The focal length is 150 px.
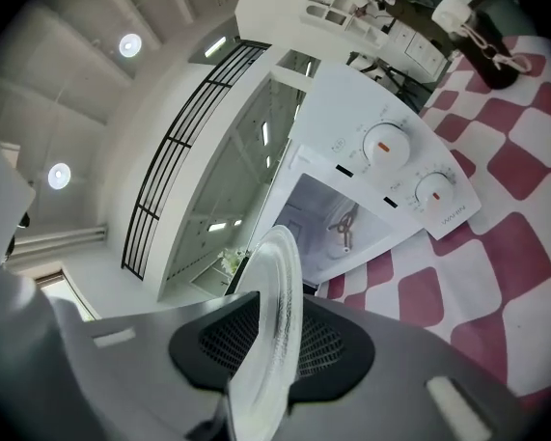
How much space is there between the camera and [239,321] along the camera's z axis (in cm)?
7.7

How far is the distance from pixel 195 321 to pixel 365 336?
3.25 inches

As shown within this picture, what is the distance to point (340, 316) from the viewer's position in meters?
0.068

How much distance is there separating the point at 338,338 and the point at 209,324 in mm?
62

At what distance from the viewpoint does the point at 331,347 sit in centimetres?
5.9

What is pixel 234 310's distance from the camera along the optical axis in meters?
0.072

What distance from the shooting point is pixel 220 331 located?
0.063 metres

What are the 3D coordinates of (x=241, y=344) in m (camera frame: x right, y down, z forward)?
(-0.023, 0.084, 0.079)

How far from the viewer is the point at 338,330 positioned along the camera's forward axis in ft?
0.188

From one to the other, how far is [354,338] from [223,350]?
0.071 metres

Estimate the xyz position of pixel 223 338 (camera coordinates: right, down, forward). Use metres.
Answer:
(-0.029, 0.065, 0.064)

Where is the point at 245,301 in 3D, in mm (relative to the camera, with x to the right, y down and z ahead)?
(-19, 51, 84)

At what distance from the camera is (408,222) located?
14.6cm

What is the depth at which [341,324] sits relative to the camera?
6.1cm

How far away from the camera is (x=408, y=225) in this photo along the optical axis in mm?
149
